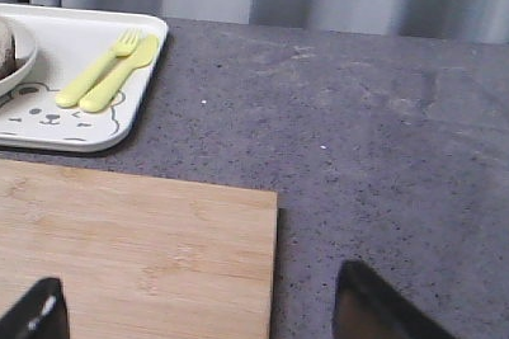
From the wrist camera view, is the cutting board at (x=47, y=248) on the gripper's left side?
yes
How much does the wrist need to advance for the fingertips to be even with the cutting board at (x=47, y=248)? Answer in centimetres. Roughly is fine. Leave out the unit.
23
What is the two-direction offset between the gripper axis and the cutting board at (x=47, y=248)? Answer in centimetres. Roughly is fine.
9 to the left, then 12 down
